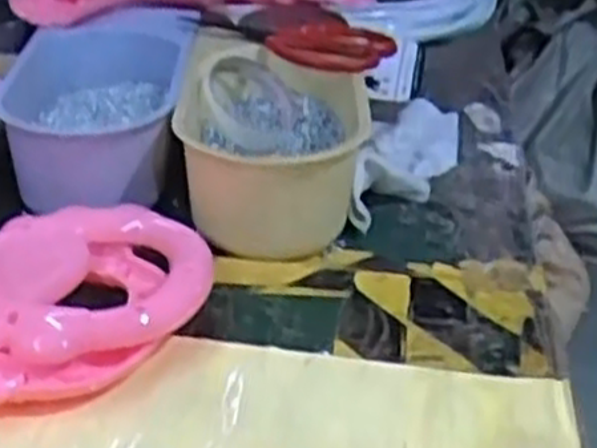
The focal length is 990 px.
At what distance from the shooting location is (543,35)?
85.13 inches

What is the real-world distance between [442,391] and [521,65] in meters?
1.612

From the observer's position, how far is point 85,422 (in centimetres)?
55.6

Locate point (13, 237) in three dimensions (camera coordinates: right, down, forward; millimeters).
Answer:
(-192, 9, 658)

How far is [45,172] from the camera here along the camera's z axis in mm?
732

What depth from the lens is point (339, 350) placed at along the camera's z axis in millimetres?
616

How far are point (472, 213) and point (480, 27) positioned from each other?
46.5cm

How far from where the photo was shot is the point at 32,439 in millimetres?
542

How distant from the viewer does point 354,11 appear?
114.7 centimetres

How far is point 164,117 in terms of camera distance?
708 mm

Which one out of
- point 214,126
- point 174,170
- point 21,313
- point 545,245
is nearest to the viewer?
point 21,313

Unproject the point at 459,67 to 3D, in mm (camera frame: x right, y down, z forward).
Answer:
(184, -180, 1169)

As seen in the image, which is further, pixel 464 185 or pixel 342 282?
pixel 464 185

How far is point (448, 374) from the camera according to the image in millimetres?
601

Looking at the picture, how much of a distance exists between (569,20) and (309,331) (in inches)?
69.73

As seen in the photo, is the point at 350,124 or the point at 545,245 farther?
the point at 545,245

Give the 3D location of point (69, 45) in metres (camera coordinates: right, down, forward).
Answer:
(-0.208, -0.162, 0.897)

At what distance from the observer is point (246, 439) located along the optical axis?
1.780 feet

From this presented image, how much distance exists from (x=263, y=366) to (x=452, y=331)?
0.129 metres

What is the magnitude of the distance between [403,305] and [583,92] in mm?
1547

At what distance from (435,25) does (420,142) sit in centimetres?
31.0

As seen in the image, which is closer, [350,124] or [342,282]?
[342,282]

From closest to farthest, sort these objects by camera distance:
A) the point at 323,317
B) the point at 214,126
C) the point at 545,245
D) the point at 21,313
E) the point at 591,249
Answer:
the point at 21,313, the point at 323,317, the point at 214,126, the point at 545,245, the point at 591,249
